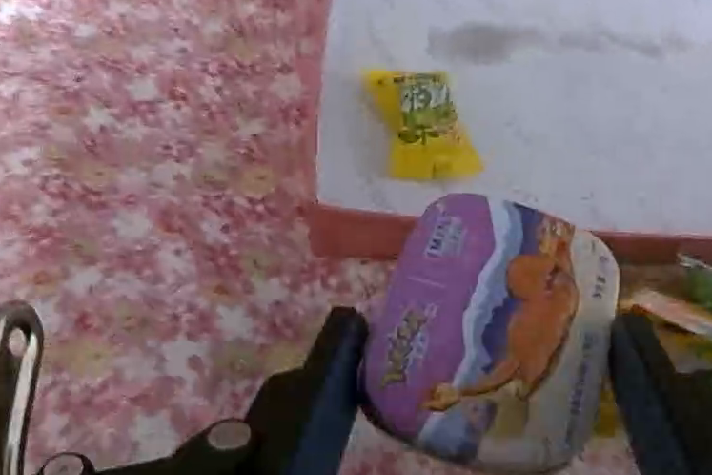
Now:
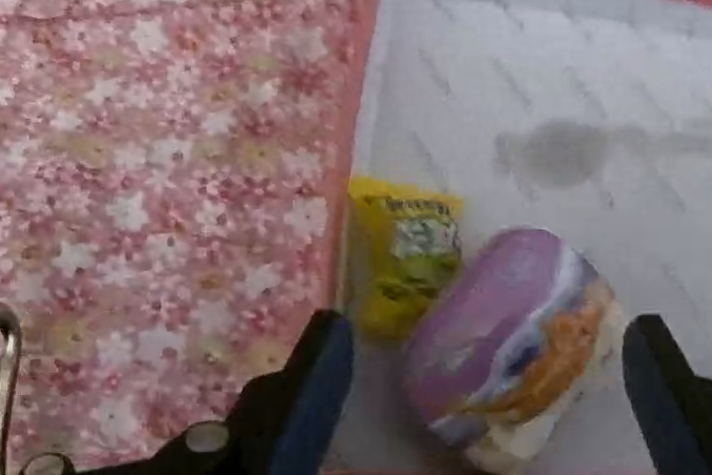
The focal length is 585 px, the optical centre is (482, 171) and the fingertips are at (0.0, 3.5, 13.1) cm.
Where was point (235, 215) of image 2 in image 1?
[230, 86]
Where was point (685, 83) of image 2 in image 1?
[577, 2]
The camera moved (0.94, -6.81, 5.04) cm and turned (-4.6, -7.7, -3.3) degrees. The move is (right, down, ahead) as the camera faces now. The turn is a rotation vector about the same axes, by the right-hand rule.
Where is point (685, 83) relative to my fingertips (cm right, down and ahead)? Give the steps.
Same point in image 1: (577, 2)
Lens distortion: small
With the camera's turn undone = (577, 2) rotated by (4.6, 7.7, 3.3) degrees = (676, -48)
Shift in y = -48 − 83 = -131 px
Pixels from centre = -48 − 171 = -219 px
Depth = (focal length × move down − pixels from centre × move ahead) ÷ shift = (585 × (-6.81) − (-219) × 5.04) ÷ (-131) = (-3983.85 − (-1103.76)) ÷ (-131) = -2880.09 ÷ (-131) = 22.0 cm
Right of the camera ≈ 8.1 cm
Down from the camera ≈ -3.5 cm
Offset = (right, down, depth) − fingertips = (8.1, -3.5, 22.0) − (0.0, 3.5, 13.1) = (8.1, -7.0, 8.9) cm
Would the fingertips close on that exact spot? no
